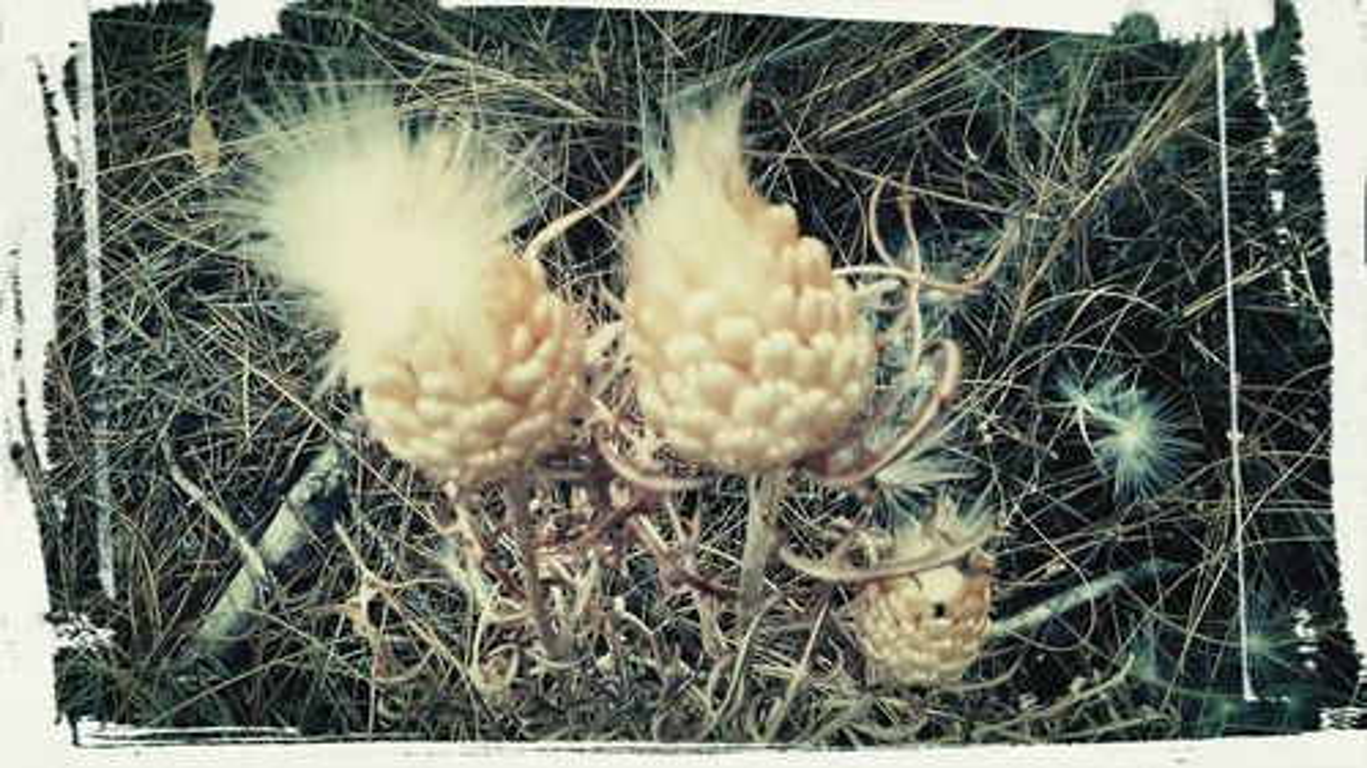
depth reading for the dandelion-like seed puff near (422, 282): 0.30 m
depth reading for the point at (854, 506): 0.32 m
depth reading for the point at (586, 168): 0.32 m
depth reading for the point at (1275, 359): 0.33 m
